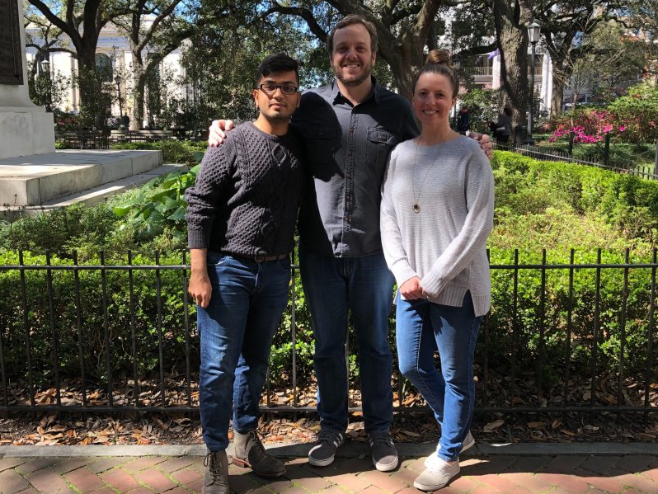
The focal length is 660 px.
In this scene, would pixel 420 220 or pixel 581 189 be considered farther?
pixel 581 189

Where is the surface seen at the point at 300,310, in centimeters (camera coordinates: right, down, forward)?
(-18, 40, 422)

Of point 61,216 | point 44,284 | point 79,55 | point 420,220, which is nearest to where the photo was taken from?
point 420,220

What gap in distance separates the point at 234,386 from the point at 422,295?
107 centimetres

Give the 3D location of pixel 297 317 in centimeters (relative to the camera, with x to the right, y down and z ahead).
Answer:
(-20, 45, 423)

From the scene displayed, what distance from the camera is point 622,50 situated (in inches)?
1598

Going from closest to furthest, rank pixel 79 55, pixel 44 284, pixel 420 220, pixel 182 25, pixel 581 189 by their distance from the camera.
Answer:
pixel 420 220 < pixel 44 284 < pixel 581 189 < pixel 79 55 < pixel 182 25

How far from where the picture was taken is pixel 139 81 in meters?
29.9

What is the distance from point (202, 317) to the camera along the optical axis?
10.3 ft

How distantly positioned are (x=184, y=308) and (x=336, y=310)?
4.01ft

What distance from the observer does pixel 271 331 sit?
10.7ft

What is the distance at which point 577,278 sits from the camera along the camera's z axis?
4406 mm

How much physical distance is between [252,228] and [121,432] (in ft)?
5.51

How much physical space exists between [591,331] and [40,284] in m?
3.57

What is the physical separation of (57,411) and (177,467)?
99 centimetres

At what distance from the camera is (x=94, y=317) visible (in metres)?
4.24

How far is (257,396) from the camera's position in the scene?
340 cm

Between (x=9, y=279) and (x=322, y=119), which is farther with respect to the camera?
(x=9, y=279)

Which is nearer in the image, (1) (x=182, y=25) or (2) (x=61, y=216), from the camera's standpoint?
(2) (x=61, y=216)

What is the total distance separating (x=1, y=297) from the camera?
13.7ft

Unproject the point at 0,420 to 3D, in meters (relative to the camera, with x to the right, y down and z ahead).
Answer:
(-1.98, 1.04, 4.00)

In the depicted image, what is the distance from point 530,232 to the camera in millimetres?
7693

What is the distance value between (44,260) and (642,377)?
4350 millimetres
